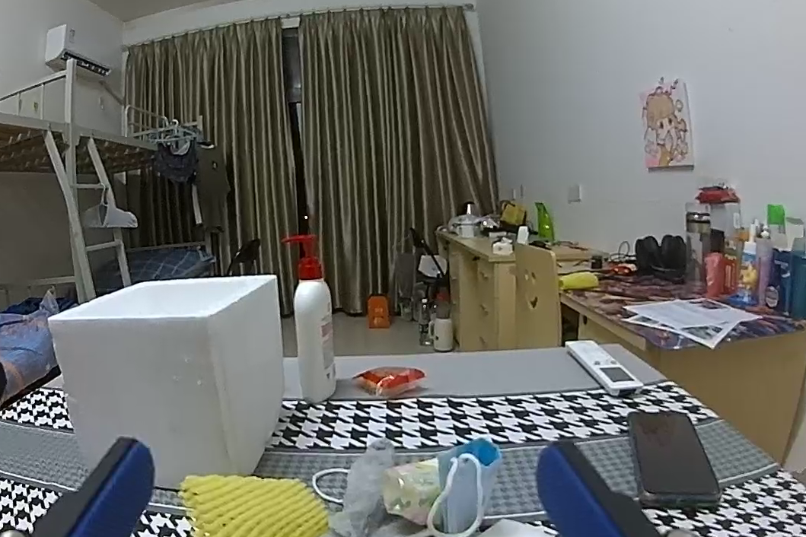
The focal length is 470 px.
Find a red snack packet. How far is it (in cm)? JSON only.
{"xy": [388, 379], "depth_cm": 56.1}
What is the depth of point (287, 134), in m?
3.87
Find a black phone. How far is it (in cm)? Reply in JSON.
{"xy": [670, 457], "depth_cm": 33.1}
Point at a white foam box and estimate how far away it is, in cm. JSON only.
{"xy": [176, 368], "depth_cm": 34.5}
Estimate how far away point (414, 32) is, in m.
3.59
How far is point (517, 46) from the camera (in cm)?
269.2
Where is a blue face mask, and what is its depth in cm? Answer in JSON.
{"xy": [464, 484], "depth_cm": 26.5}
